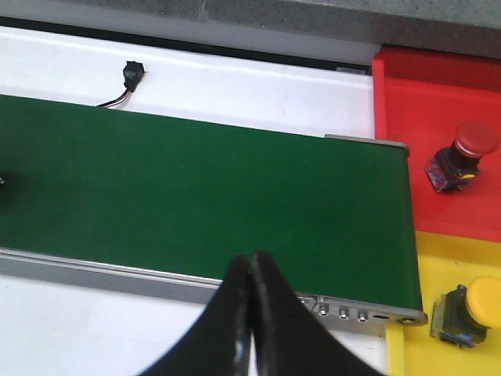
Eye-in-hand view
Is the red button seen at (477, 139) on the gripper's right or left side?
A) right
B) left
A

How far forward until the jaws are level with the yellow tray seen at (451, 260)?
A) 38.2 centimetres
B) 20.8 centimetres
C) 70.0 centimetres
B

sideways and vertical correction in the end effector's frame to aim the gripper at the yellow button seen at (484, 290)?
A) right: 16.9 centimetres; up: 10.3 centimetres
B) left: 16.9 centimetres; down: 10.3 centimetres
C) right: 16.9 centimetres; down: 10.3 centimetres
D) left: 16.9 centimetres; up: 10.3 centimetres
C

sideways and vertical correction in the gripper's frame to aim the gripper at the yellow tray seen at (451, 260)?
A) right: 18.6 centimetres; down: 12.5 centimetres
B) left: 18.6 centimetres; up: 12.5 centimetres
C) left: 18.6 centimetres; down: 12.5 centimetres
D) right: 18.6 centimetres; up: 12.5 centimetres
A

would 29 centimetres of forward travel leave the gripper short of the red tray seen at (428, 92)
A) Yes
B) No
A

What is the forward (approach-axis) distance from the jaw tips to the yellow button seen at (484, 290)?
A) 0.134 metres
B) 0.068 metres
A

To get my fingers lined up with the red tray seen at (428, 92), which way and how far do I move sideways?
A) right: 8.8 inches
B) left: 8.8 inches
A

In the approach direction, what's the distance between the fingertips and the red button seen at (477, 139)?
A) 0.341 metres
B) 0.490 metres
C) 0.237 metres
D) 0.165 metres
C

